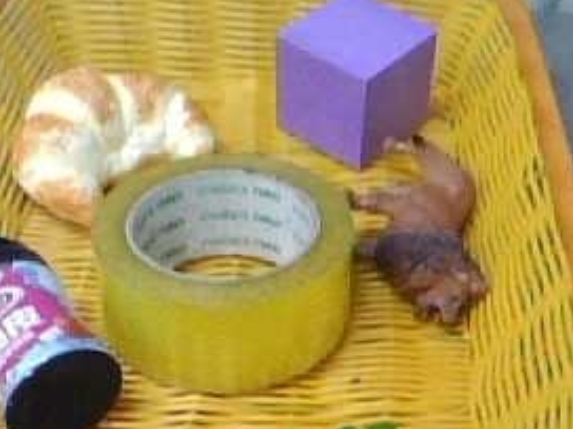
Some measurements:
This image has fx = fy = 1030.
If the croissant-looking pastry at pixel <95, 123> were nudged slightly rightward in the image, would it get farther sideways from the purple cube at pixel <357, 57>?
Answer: No
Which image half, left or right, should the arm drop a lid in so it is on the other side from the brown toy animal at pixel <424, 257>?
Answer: Left
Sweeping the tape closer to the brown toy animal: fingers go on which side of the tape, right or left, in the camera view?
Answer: Left
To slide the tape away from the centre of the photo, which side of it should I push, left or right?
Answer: Right
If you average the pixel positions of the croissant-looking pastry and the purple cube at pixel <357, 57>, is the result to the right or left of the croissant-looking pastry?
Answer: Right
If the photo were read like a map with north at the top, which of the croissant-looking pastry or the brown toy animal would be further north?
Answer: The croissant-looking pastry
